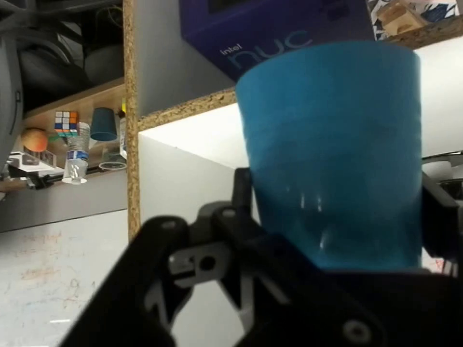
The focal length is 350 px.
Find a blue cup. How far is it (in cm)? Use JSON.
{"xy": [330, 106], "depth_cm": 12.5}
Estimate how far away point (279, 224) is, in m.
0.138
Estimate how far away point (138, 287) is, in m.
0.088
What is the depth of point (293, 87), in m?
0.129
